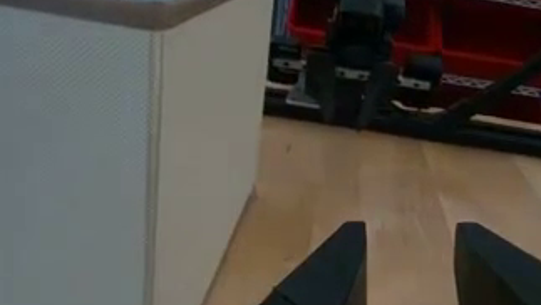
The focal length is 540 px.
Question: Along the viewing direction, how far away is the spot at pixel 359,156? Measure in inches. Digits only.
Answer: 24.5

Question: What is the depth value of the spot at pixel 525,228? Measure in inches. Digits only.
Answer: 19.6

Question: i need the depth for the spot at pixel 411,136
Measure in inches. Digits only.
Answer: 27.7

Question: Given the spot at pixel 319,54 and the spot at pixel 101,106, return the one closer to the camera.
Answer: spot at pixel 101,106

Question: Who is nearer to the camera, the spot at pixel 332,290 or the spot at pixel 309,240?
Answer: spot at pixel 332,290

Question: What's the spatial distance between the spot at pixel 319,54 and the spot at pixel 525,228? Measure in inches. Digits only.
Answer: 10.6

